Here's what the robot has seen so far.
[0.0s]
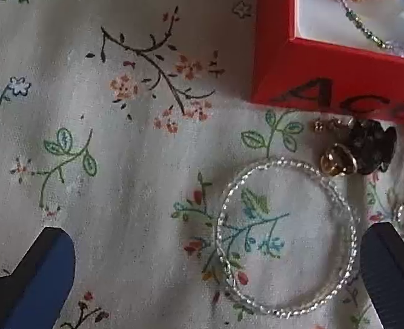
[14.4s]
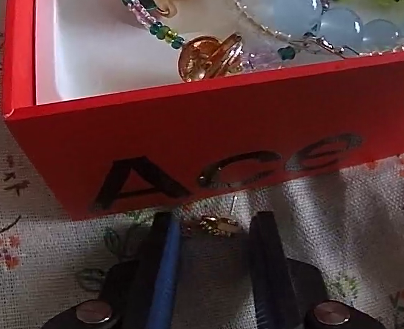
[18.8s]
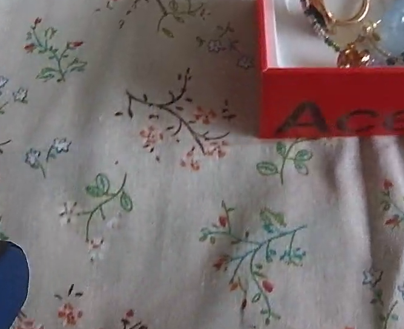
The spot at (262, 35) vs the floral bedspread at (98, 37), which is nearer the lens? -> spot at (262, 35)
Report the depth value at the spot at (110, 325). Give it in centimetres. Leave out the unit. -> 17.7
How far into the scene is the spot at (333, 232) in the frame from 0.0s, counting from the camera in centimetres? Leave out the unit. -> 17.9
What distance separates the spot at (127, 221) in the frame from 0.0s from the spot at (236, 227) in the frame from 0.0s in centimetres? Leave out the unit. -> 4.1
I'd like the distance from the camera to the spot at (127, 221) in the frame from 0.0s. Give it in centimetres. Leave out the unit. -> 16.5
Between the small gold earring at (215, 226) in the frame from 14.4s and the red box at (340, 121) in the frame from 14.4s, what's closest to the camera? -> red box
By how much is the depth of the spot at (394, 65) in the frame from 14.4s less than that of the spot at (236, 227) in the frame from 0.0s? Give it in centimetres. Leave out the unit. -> 9.1
